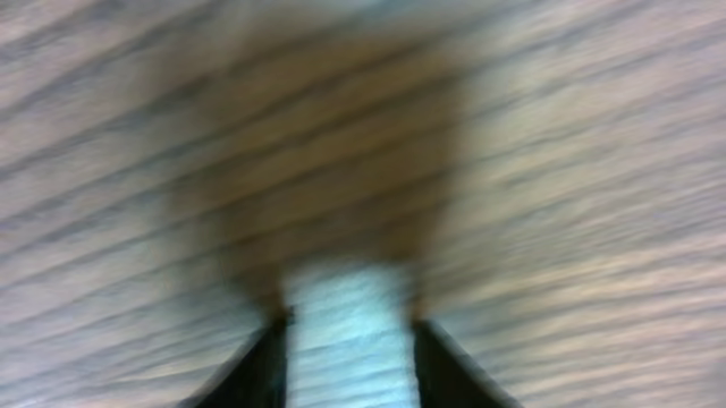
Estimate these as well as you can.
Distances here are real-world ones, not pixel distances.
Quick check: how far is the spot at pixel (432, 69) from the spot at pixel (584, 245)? It's about 60 mm.
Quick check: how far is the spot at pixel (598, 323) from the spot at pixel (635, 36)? It's about 74 mm.
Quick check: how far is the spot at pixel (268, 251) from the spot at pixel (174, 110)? It's about 37 mm.
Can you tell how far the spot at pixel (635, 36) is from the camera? It's roughly 76 mm from the lens.
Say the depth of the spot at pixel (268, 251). About 88 mm.
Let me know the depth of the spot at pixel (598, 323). The spot at pixel (598, 323) sits about 102 mm away.
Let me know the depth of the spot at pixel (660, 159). The camera is 86 mm from the spot at pixel (660, 159).
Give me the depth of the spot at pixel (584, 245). Roughly 93 mm from the viewpoint.
